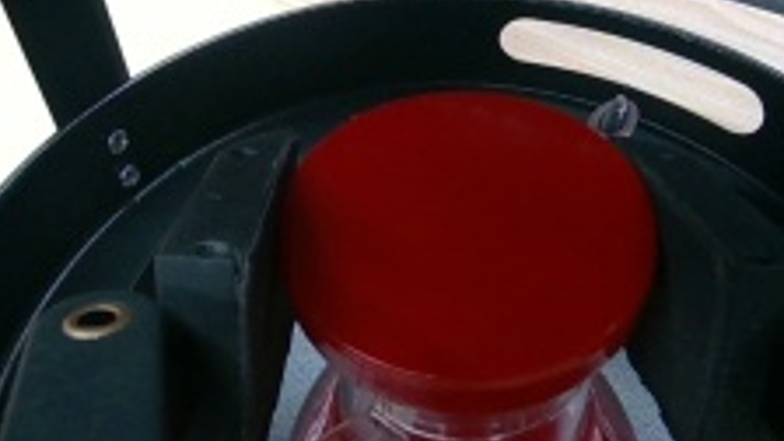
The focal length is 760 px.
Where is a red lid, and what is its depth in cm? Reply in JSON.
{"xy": [470, 239], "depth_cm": 8.1}
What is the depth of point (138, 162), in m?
0.24
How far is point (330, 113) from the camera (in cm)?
27.7
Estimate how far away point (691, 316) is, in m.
0.08
